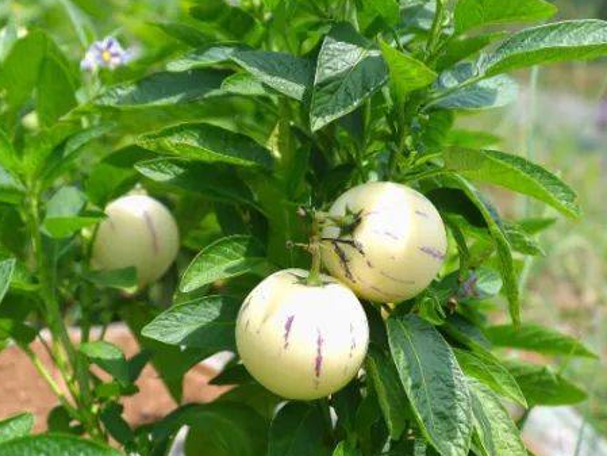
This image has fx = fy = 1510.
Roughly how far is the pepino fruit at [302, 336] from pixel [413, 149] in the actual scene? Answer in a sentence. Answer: Measured in 3D, the distance from the pepino fruit at [302, 336] to pixel [413, 149] is 0.155 m.
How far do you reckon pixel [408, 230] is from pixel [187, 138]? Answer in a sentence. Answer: The distance of pixel [408, 230] from pixel [187, 138] is about 0.144 m.
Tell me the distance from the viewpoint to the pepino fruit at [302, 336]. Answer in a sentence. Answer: The depth of the pepino fruit at [302, 336] is 0.821 m.
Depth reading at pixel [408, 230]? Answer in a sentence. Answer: Pixel [408, 230] appears at a camera distance of 0.832 m.
